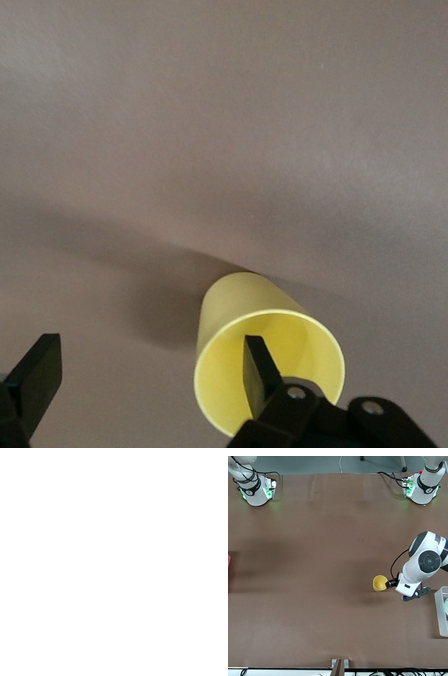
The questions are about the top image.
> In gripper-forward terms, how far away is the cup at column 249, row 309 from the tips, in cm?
1.3
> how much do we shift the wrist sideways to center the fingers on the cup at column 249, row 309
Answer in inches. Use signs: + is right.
1.8
